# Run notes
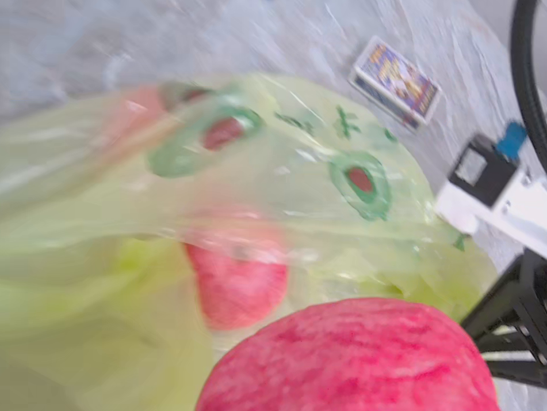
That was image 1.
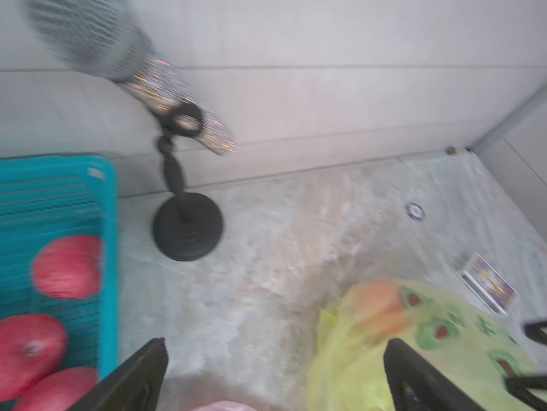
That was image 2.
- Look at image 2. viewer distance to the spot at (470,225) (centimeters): 47.6
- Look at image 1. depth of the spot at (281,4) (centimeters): 40.9
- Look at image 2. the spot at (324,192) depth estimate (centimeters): 45.5
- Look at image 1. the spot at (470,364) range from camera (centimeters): 7.0
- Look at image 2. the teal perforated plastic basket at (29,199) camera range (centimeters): 29.8
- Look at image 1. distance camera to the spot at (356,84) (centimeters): 38.4
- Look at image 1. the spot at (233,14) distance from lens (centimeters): 38.7
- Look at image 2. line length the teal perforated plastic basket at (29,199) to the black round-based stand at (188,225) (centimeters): 19.3
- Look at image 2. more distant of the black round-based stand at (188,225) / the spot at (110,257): black round-based stand at (188,225)
